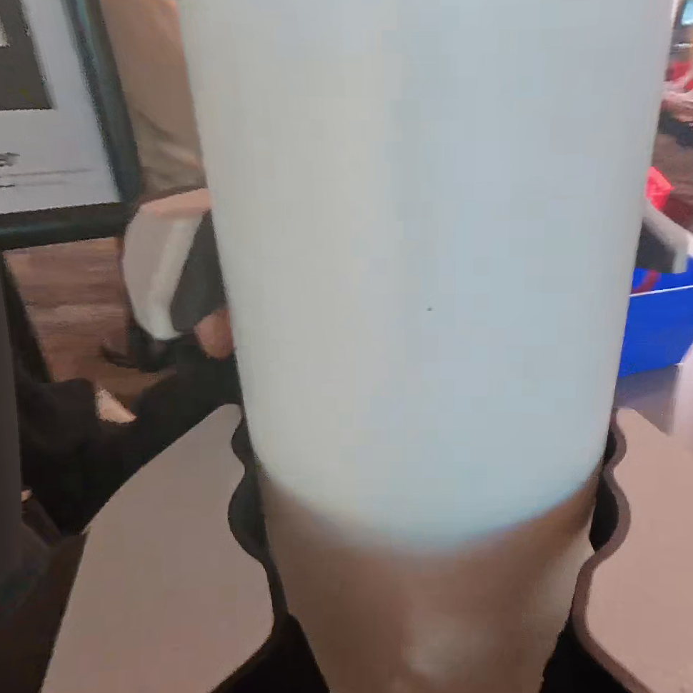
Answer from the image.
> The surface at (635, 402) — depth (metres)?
~0.526 metres
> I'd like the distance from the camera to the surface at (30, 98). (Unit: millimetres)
~488 millimetres
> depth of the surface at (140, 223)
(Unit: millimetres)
~124 millimetres
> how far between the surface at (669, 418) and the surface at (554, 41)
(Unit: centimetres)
~53.4 centimetres
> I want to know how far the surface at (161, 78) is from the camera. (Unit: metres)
~0.942 metres
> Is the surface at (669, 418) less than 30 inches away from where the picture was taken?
yes
